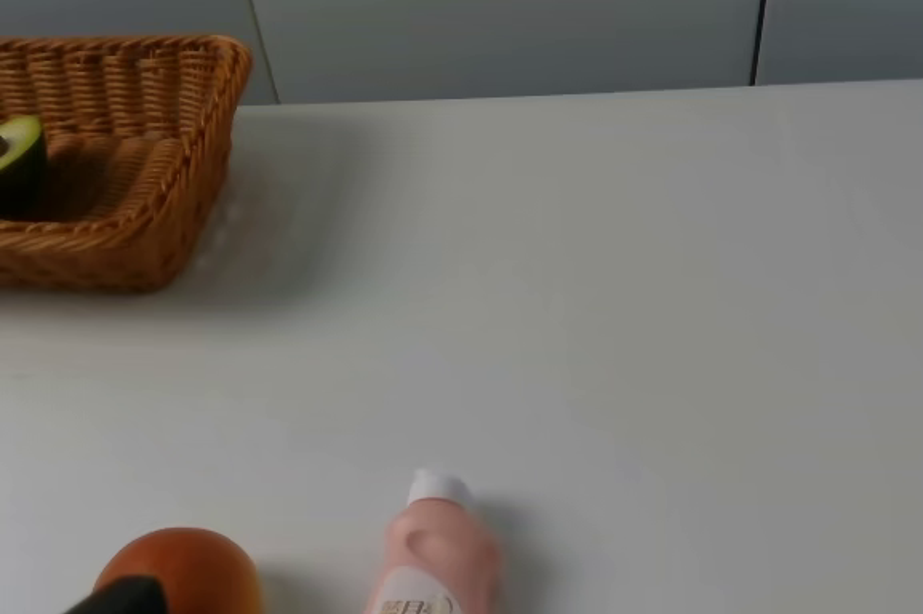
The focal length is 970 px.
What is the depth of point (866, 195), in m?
0.57
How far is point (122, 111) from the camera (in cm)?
62.2
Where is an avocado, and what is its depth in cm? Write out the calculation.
Location: (23, 143)
Endpoints: (23, 117), (23, 208)
Size in pixels = 208 - 117 = 91 px
Actual size ≈ 5.6 cm
Depth = focal length · actual size / size in pixels = 970 · 5.6 / 91 = 59.7 cm
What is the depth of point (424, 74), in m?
0.77
